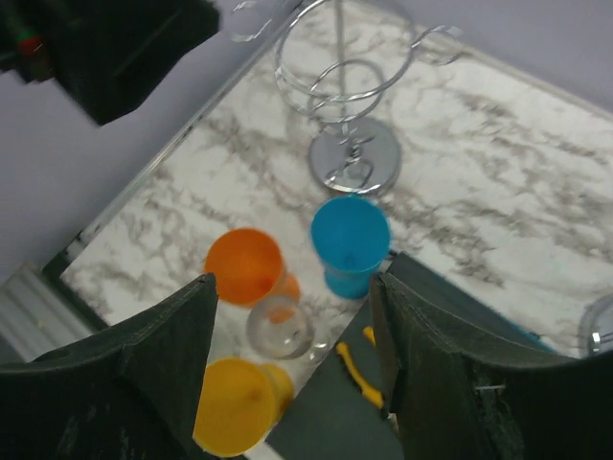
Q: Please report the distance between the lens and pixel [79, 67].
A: 5.2 inches
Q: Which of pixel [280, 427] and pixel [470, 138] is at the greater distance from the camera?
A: pixel [470, 138]
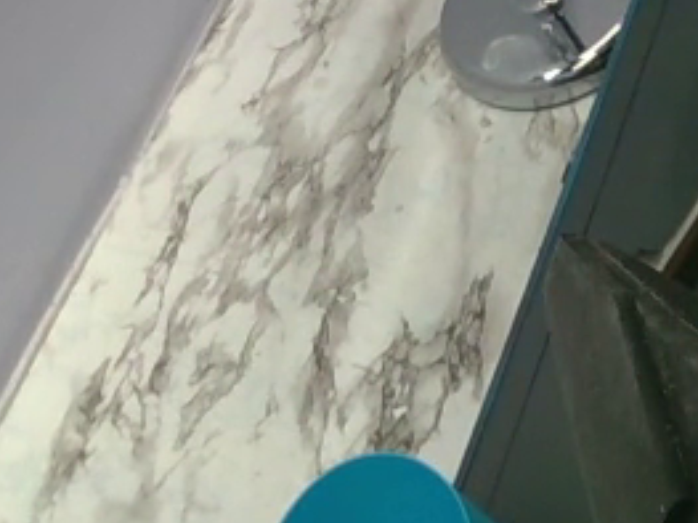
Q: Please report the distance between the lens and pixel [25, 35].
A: 28.6 inches
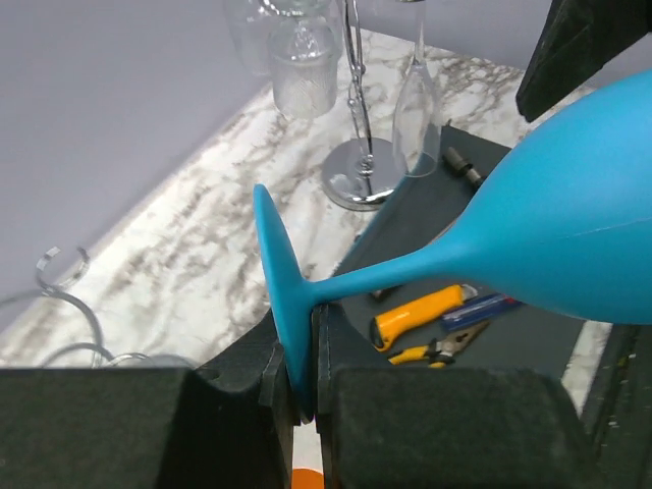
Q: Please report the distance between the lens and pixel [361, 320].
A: 19.4 inches
